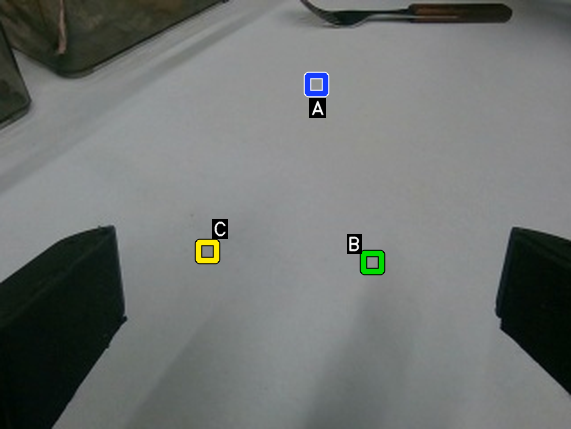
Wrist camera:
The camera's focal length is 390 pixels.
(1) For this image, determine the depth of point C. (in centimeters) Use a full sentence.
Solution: In camera coordinates, point C has a depth of 14.7 centimetres.
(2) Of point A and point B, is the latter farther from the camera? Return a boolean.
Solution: false
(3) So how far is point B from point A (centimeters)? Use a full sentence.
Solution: The segment joining point B and point A has a length of 12.4 centimetres.
